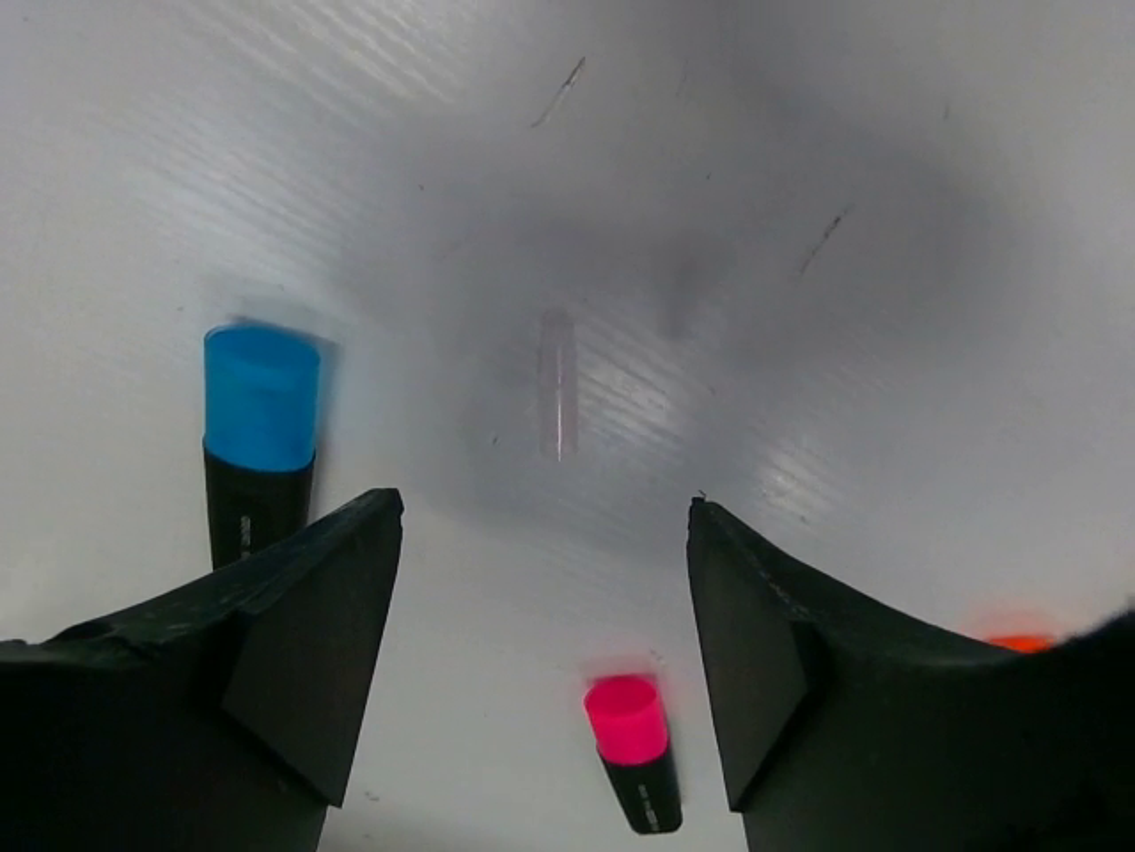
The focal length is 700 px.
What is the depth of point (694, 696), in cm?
25.9
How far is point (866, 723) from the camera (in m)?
0.061
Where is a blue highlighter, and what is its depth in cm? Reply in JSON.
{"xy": [261, 368], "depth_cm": 15.9}
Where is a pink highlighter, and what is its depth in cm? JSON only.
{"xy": [625, 709], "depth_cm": 24.3}
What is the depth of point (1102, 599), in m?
0.223
